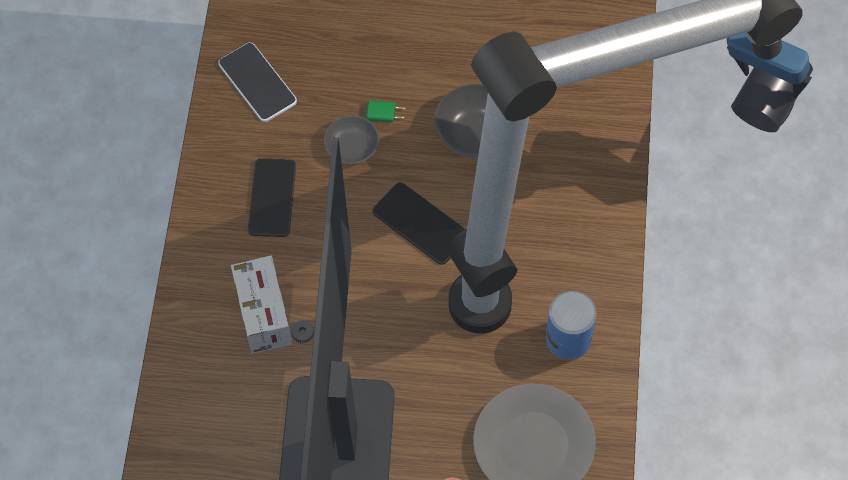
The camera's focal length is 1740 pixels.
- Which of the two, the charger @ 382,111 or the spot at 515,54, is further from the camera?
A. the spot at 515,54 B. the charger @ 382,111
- B.
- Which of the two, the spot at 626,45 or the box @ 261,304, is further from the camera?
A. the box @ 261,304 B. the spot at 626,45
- A.
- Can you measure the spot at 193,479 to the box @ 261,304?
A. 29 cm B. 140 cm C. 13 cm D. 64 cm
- A.
